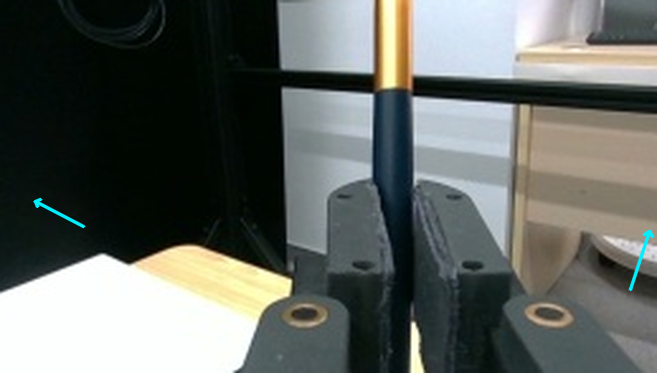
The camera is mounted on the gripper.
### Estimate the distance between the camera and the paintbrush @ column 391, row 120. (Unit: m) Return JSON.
{"estimate_m": 0.1}

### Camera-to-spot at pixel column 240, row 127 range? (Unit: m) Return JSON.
{"estimate_m": 1.5}

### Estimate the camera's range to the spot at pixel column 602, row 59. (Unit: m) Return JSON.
{"estimate_m": 1.1}

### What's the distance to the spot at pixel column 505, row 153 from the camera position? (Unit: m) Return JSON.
{"estimate_m": 1.3}

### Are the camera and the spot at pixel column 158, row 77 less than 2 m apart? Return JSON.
{"estimate": true}

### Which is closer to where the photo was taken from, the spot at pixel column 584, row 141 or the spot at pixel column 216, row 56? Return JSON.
{"estimate": "spot at pixel column 584, row 141"}

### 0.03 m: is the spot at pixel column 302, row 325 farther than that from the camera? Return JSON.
{"estimate": true}

